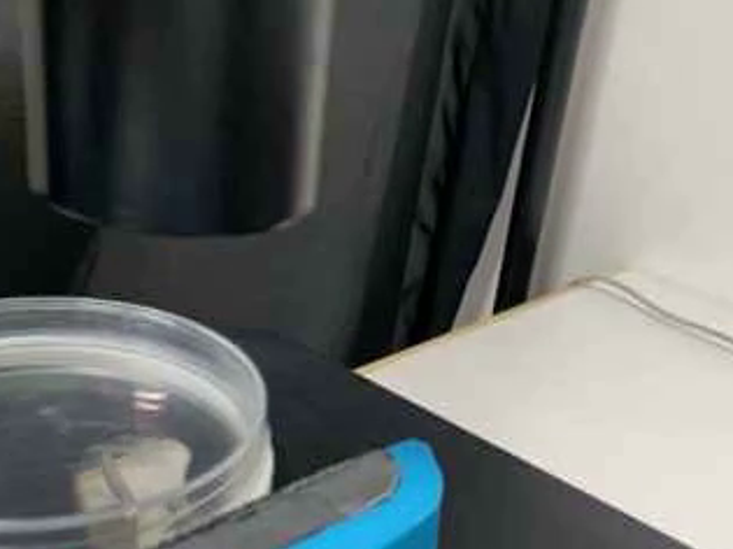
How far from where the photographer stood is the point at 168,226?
16.1 cm

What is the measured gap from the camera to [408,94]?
3.085 feet

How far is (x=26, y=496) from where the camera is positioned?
0.20m

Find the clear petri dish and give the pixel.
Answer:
[26, 431]

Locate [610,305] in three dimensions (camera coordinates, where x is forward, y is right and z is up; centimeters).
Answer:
(83.5, 19.7, -2.5)

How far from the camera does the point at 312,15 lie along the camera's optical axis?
15.9 centimetres

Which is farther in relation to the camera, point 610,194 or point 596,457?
point 610,194

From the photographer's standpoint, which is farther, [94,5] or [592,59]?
[592,59]

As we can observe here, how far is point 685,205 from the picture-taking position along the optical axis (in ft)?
2.76

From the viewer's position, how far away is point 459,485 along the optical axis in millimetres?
248

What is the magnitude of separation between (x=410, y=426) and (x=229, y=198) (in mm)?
127

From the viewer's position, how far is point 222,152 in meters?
0.16

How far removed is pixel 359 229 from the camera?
3.163 feet

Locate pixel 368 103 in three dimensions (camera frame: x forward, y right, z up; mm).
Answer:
(912, 2, 147)

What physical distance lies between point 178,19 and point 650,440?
1.801 ft

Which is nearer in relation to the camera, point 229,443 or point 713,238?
point 229,443

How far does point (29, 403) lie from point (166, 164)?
101 mm

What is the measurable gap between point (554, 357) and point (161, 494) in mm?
560
